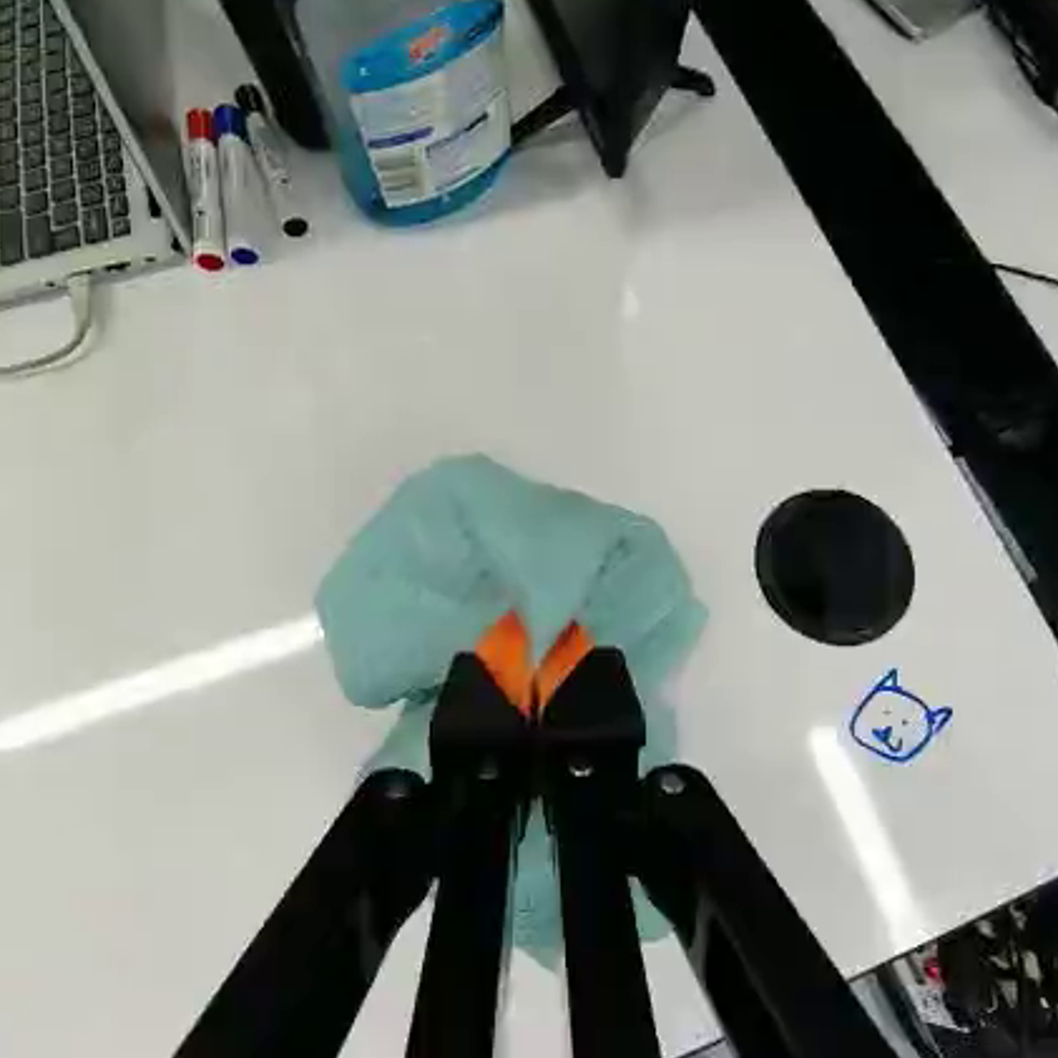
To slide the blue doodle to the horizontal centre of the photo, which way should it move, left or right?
left

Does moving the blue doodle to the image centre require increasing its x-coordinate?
no

